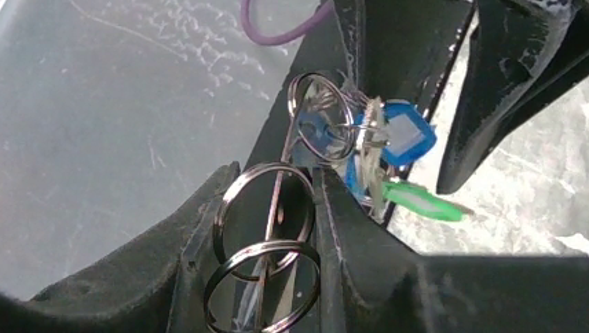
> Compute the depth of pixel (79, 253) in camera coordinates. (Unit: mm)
513 mm
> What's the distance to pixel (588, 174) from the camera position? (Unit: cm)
36.7 cm
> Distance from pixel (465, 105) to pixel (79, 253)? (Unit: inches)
16.4 in
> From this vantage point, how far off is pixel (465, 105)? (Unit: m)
0.181 m
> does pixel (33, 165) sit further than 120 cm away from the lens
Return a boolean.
false
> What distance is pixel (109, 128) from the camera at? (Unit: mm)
535 mm
